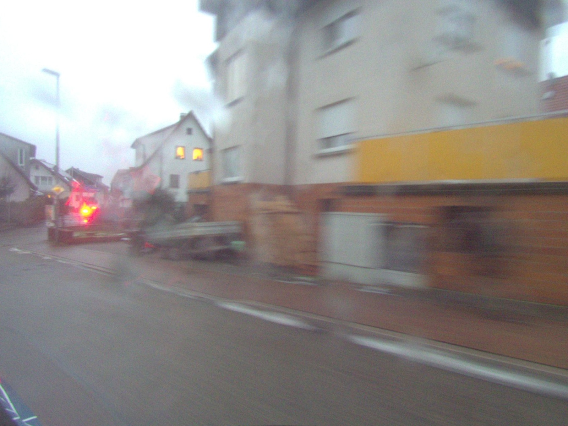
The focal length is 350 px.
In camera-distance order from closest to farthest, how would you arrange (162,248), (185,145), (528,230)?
1. (528,230)
2. (162,248)
3. (185,145)

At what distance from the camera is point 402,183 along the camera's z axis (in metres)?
6.68

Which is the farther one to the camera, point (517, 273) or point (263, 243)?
point (263, 243)

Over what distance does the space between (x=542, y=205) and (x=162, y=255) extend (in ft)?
33.4

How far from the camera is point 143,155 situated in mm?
29543

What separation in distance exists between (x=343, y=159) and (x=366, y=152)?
2278mm

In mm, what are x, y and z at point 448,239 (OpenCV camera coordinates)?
(2923, 460, 6313)

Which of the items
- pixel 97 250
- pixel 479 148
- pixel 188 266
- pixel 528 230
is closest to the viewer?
pixel 528 230

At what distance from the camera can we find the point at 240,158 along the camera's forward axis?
1166cm

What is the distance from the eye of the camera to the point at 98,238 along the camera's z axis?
17.6 m

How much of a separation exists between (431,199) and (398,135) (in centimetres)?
141

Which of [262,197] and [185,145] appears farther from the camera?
[185,145]

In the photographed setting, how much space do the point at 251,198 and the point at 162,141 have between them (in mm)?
19377

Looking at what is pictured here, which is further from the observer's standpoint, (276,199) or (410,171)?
(276,199)

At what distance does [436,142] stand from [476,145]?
25.6 inches

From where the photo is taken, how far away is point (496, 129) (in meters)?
5.74

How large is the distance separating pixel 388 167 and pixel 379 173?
223mm

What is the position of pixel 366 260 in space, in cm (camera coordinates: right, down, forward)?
(156, 87, 667)

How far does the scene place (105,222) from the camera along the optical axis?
25167 mm

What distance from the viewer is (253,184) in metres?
11.0

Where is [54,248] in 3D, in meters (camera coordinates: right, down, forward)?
(-10.40, 1.57, 16.00)

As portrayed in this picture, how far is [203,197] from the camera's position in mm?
18179

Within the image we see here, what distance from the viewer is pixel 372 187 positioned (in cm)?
711
